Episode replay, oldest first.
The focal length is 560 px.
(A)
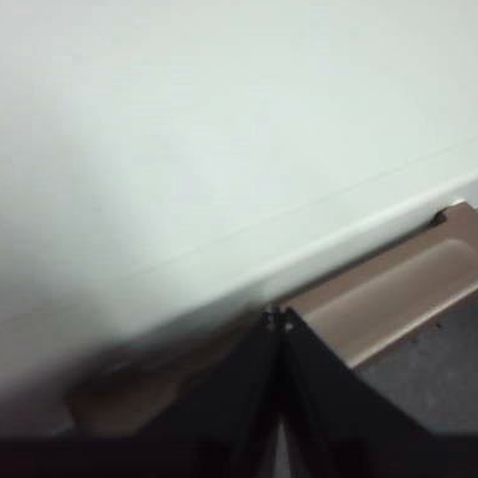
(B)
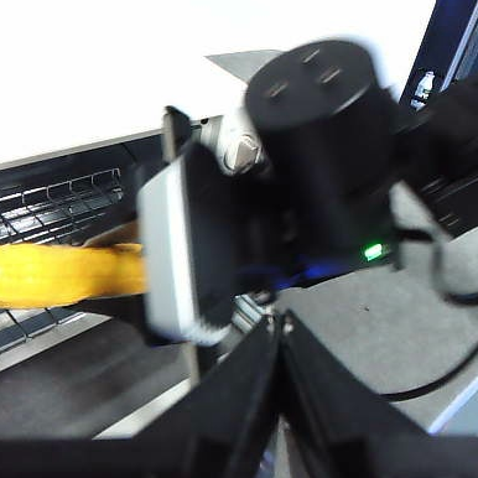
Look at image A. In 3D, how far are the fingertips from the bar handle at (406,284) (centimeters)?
5.2 cm
